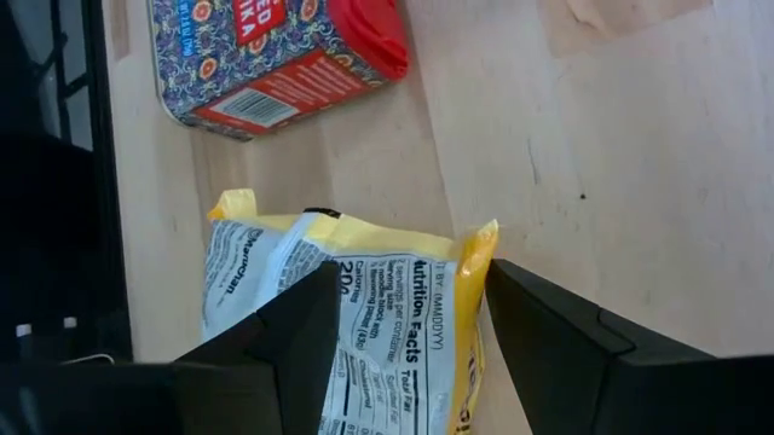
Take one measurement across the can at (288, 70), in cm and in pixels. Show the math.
Real size ~ 9.0 cm
Opposite edges: (156, 70), (405, 70)
Size in the image = 405 - 156 = 249 px
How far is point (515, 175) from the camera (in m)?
0.131
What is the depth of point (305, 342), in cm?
7.2
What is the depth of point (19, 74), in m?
0.245
